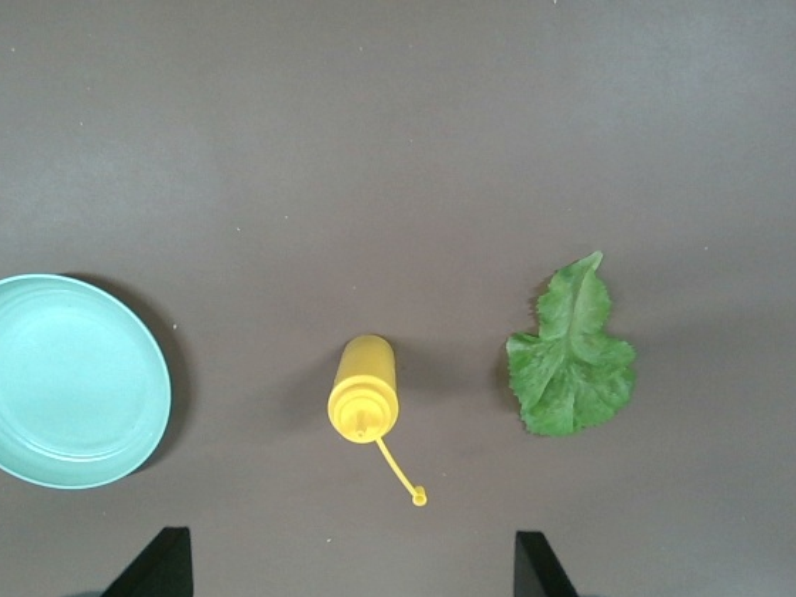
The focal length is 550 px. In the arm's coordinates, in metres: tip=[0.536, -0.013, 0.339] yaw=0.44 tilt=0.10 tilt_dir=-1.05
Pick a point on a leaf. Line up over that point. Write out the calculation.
Leaf: at (572, 377)
Spot straight below the gripper: (375, 329)
Error right in the image ≈ 0.178 m
Error up in the image ≈ -0.046 m
Image right, in the arm's axes = (cos(yaw), sin(yaw)) = (cos(0.44), sin(0.44)) = (0.905, 0.426)
Image up, in the arm's axes = (-sin(yaw), cos(yaw)) = (-0.426, 0.905)
Move = error right × image right + error up × image up = 0.178 × (0.905, 0.426) + (-0.046) × (-0.426, 0.905) = (0.181, 0.034) m
Target = tip + move = (0.536, -0.013) + (0.181, 0.034) = (0.717, 0.021) m
Distance to move = √(0.181² + 0.034²) = 0.184 m
Lined up to begin with (within 0.02 m)? 0.184 ≥ 0.02, so no
